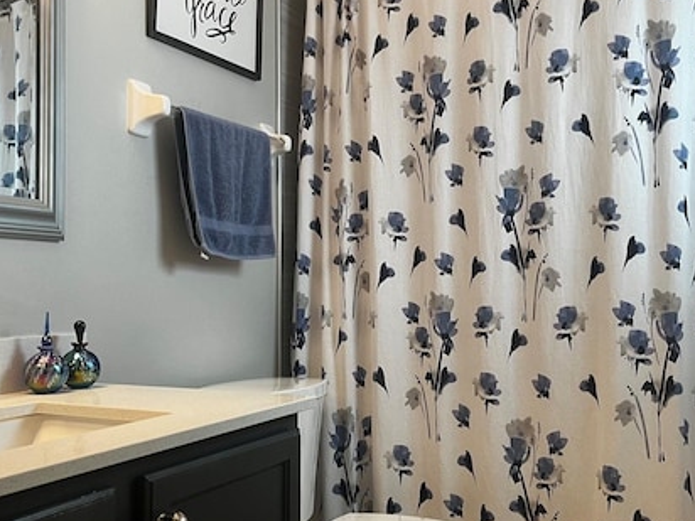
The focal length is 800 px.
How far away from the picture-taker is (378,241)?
2.28 meters

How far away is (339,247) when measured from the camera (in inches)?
92.5

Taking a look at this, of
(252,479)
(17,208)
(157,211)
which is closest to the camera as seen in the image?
(252,479)

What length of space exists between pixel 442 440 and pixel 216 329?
2.24ft

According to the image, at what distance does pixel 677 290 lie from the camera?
1.91 metres

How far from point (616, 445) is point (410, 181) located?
88 cm

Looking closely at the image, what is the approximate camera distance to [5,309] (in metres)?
1.49

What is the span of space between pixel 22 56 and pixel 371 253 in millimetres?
1092

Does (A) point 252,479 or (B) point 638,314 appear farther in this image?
(B) point 638,314

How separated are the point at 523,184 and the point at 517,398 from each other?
56cm

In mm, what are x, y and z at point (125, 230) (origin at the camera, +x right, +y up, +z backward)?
(-499, 68, -1793)

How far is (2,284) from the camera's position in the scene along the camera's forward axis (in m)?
1.48

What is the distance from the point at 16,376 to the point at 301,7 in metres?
1.56

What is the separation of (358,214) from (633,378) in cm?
88

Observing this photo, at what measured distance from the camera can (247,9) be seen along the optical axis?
2.26 meters

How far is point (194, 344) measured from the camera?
2019 mm

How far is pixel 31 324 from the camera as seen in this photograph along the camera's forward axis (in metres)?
1.54

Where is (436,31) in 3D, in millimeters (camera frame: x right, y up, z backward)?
(247, 639, -2244)

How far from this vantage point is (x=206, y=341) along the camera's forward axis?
2.07m

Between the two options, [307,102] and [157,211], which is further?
[307,102]

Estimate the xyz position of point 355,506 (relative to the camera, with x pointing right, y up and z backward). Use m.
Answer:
(0.02, -0.71, -2.30)

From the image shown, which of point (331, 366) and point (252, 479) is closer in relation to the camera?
point (252, 479)

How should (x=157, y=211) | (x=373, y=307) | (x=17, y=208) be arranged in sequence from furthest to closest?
(x=373, y=307)
(x=157, y=211)
(x=17, y=208)
